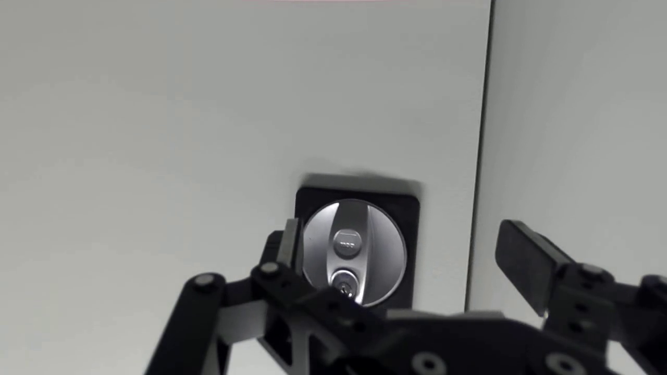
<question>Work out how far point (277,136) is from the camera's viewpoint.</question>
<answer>27.8 centimeters</answer>
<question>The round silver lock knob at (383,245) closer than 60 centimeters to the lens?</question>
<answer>yes</answer>
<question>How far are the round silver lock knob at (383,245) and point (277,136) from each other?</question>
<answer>11.6 centimeters</answer>
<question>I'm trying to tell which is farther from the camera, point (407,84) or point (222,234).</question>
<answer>point (222,234)</answer>
